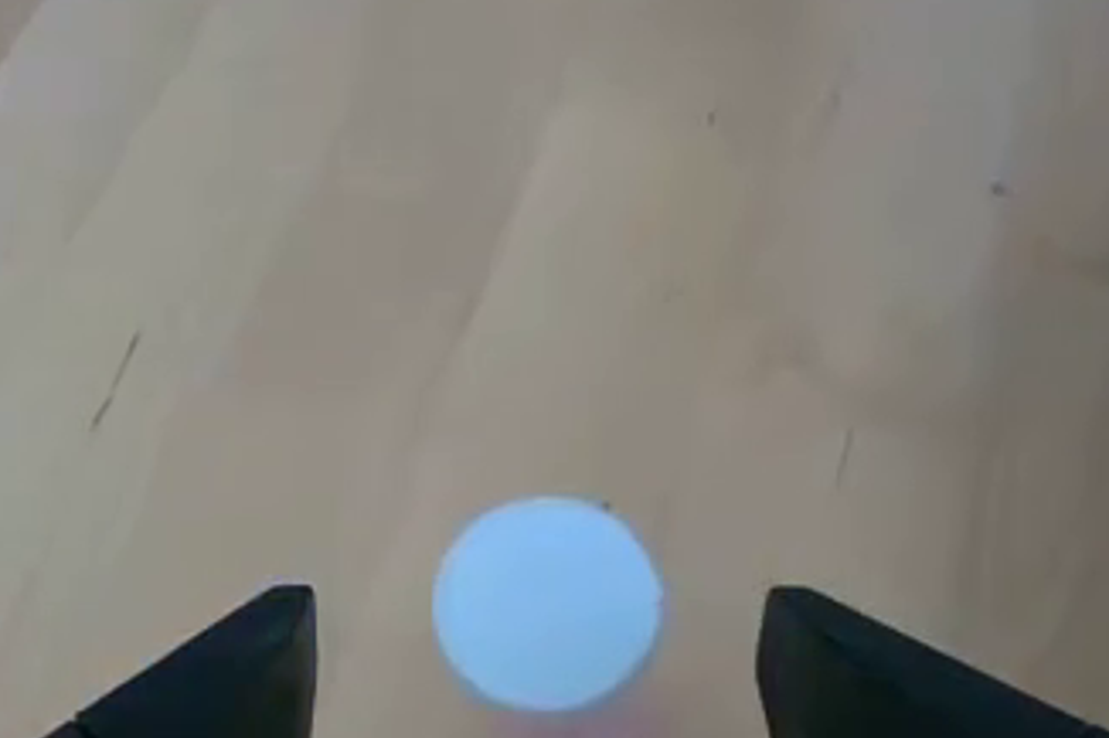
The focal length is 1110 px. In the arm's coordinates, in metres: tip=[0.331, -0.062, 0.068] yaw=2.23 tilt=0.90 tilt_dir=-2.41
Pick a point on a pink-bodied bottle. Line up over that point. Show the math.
Pink-bodied bottle: at (552, 634)
Where the gripper would land: (539, 710)
Offset right in the picture ≈ 0.003 m
Offset up in the picture ≈ 0.008 m
Picture right, in the arm's axes = (cos(yaw), sin(yaw)) = (cos(2.23), sin(2.23)) = (-0.612, 0.790)
Picture up, in the arm's axes = (-sin(yaw), cos(yaw)) = (-0.790, -0.612)
Move = offset right × picture right + offset up × picture up = 0.003 × (-0.612, 0.790) + 0.008 × (-0.790, -0.612) = (-0.008, -0.003) m
New position = tip + move = (0.331, -0.062) + (-0.008, -0.003) = (0.323, -0.065) m
Length of the move = √((-0.008)² + (-0.003)²) = 0.009 m
Lined up to begin with (within 0.02 m)? 0.009 < 0.02, so yes
